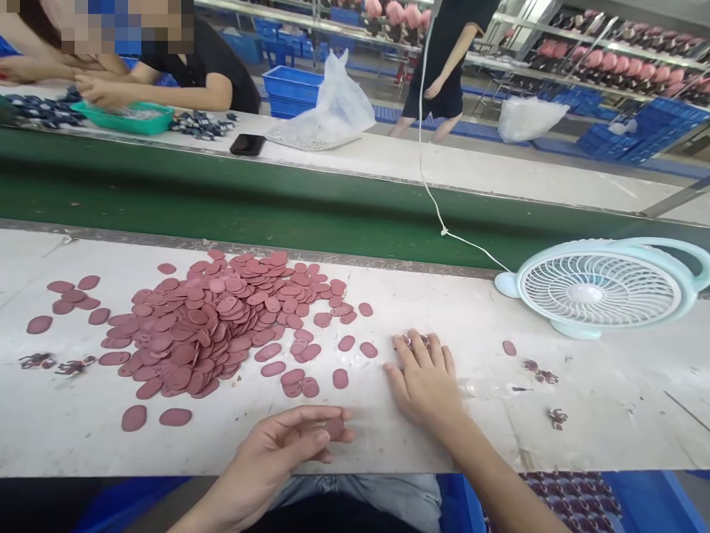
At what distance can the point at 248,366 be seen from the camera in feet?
1.164

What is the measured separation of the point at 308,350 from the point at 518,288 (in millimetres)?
438

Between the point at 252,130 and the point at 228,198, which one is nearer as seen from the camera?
the point at 228,198

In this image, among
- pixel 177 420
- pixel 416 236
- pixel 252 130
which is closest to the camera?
pixel 177 420

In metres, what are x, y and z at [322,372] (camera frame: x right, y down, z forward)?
(-0.051, 0.219, 0.358)

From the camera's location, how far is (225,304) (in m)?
0.375

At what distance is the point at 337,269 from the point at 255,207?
30.9 centimetres

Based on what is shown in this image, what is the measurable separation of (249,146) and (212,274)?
3.098 ft

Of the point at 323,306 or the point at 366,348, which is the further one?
the point at 323,306

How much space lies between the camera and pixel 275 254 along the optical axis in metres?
0.492

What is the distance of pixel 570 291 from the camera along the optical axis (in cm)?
37.8

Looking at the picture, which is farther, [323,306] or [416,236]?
[416,236]

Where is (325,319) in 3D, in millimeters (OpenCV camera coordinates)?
(-51, 126, 411)

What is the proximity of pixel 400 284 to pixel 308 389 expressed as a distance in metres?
0.287

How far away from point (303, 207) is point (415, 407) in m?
0.595

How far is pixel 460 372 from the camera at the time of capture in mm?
371

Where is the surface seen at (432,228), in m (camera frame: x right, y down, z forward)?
(0.210, -0.136, 0.618)

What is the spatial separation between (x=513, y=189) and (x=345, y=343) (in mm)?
888

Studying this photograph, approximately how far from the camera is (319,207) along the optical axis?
0.624m

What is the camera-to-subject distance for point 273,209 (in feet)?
1.949

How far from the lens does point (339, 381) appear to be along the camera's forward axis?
1.146ft

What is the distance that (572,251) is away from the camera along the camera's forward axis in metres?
0.359

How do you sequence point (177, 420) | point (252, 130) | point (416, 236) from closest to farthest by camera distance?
point (177, 420) < point (416, 236) < point (252, 130)
